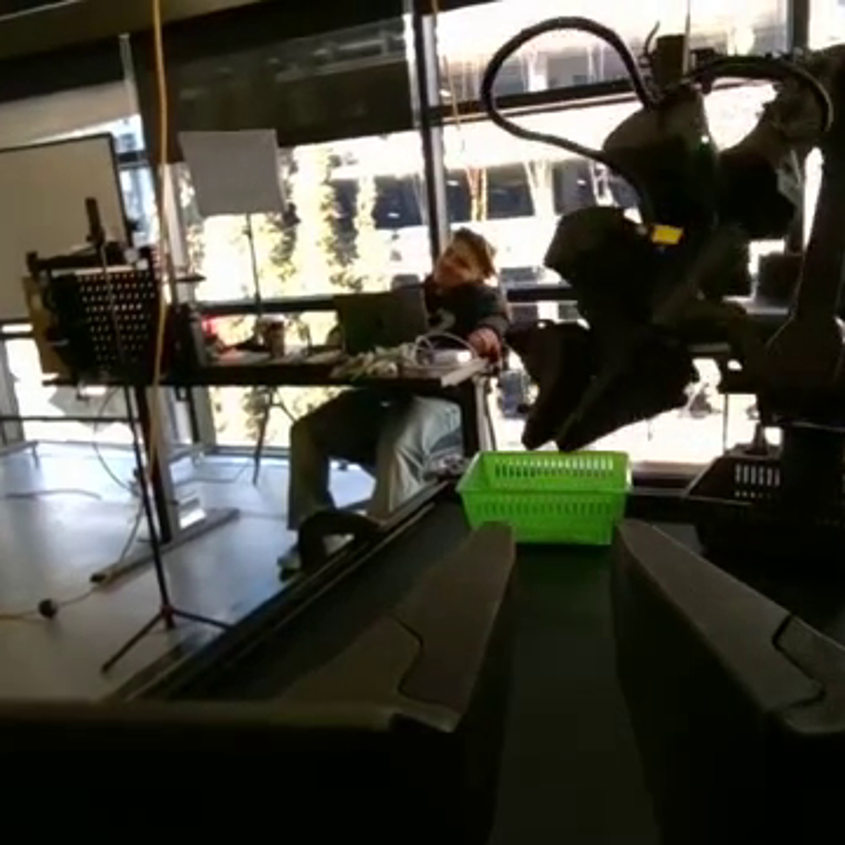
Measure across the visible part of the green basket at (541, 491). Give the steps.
Real span ≈ 14.1 cm
Opposite edges: (463, 498), (625, 498)
Span in the image = 625 − 463 = 162 px
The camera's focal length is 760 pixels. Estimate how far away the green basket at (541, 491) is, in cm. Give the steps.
Depth = focal length × real span / span in the image = 760 × 14.1 / 162 = 66.1 cm
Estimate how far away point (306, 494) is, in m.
2.724
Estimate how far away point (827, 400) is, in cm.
67.1
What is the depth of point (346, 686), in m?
0.063
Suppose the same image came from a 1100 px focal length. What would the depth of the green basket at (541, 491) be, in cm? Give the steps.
Depth = focal length × real span / span in the image = 1100 × 14.1 / 162 = 95.7 cm
